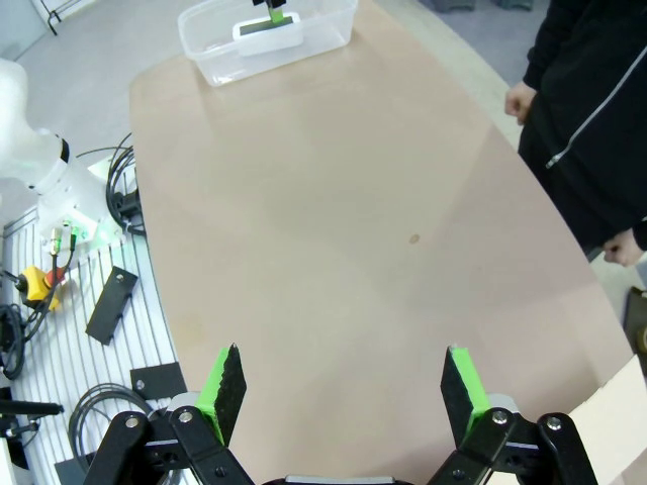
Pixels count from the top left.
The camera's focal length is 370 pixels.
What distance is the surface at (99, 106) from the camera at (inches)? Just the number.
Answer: 76.6
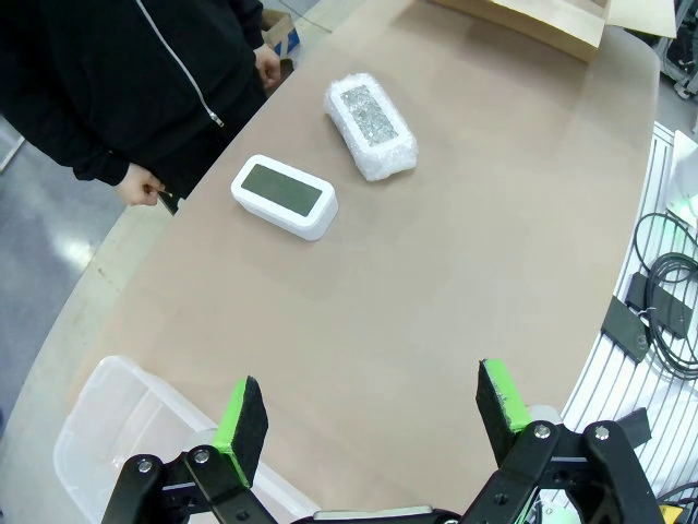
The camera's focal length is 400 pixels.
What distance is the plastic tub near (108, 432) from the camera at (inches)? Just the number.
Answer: 17.0
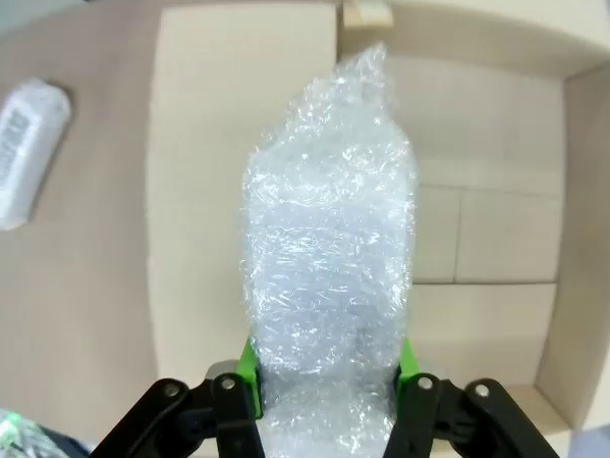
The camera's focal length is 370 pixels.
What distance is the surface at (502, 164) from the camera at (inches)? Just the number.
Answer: 12.8
